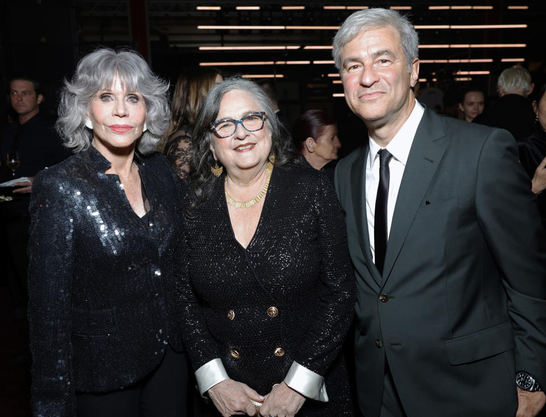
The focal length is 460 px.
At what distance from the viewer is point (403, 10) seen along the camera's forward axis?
11500 millimetres

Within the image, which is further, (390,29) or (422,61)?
(422,61)

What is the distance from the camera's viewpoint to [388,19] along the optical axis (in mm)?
1544

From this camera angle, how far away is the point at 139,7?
10.7 meters

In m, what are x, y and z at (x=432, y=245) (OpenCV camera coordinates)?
(0.49, 0.11, 1.41)

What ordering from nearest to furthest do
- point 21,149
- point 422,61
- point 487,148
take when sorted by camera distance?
1. point 487,148
2. point 21,149
3. point 422,61

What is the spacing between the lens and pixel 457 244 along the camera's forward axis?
54.9 inches

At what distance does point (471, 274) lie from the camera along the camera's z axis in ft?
4.66

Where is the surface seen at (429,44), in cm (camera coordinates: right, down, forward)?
(429, -451, 1259)

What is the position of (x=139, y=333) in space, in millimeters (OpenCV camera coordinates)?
(-463, 433, 1596)

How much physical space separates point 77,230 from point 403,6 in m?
12.2

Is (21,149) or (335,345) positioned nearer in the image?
(335,345)

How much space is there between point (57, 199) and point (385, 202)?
3.48 ft

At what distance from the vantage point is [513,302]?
4.74 feet

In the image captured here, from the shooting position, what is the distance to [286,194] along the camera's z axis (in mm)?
1684

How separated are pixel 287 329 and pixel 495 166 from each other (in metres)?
0.86

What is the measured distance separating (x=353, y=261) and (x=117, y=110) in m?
1.01

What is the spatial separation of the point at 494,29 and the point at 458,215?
1257 centimetres

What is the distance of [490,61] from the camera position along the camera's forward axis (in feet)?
38.1

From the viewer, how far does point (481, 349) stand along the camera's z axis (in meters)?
1.42

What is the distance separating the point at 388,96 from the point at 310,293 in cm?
73

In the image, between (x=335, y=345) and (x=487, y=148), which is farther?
(x=335, y=345)

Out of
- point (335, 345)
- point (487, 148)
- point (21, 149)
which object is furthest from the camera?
point (21, 149)
